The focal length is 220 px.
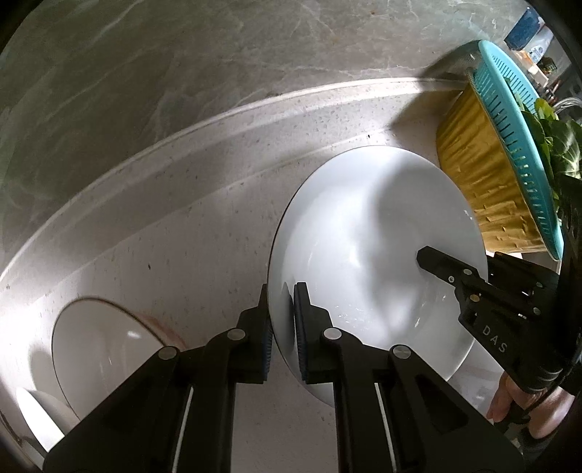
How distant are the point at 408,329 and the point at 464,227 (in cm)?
10.0

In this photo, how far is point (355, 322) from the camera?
5.84 inches

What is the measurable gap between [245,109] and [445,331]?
0.732 feet

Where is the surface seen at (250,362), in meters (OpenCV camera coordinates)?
(-0.012, 0.044, 0.067)

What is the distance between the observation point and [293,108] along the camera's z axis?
0.452 feet

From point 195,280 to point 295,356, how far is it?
112 millimetres

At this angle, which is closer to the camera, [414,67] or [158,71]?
[158,71]

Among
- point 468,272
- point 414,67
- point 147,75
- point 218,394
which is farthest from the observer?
point 414,67

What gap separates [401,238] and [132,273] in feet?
0.766

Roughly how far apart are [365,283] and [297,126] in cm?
12.8

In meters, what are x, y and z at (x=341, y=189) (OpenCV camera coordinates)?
(0.039, -0.031, 0.149)

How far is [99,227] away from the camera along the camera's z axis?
0.132 m

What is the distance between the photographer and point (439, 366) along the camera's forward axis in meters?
0.114

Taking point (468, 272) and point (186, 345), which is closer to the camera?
point (468, 272)

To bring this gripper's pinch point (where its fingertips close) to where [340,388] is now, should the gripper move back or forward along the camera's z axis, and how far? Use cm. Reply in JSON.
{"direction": "back", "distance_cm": 7.7}

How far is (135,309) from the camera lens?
0.159 m

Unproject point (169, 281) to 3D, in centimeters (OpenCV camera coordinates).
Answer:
(-9.7, 4.0, 16.9)

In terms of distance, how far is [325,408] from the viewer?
0.156 metres

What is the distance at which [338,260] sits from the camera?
15.3cm

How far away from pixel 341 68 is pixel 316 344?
0.176 meters

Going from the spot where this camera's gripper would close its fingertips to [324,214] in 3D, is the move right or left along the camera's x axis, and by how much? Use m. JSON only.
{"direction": "right", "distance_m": 0.027}

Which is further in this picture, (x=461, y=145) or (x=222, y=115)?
(x=461, y=145)

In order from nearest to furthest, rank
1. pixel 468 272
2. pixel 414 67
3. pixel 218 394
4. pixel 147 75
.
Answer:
pixel 218 394 → pixel 147 75 → pixel 468 272 → pixel 414 67

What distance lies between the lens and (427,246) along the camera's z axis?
16.4cm

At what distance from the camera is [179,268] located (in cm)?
17.2

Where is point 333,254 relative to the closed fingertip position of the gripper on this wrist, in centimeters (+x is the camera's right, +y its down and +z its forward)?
(3.4, -2.0, 2.1)

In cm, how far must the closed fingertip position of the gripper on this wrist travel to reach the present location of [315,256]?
3.2
